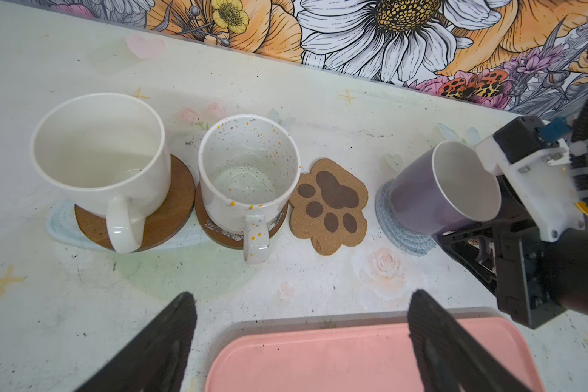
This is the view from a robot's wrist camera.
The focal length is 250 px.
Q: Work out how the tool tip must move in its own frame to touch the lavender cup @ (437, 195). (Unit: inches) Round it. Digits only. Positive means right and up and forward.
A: +5, -2, +6
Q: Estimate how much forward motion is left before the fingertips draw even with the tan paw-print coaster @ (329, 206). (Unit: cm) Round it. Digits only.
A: 22
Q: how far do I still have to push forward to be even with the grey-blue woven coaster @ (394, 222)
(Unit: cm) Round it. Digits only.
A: 22
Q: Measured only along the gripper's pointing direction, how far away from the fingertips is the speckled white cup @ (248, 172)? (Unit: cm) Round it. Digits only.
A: 21
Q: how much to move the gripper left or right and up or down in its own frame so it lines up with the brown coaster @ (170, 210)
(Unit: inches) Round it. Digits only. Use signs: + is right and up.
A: -6, -3
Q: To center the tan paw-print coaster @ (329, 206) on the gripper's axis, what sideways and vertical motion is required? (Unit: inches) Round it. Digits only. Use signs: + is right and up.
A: +1, -4
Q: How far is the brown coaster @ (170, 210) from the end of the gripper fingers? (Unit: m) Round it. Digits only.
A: 0.23
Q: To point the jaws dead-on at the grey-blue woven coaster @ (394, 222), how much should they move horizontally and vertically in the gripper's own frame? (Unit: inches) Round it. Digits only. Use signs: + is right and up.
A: +5, -6
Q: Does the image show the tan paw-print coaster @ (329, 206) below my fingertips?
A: no
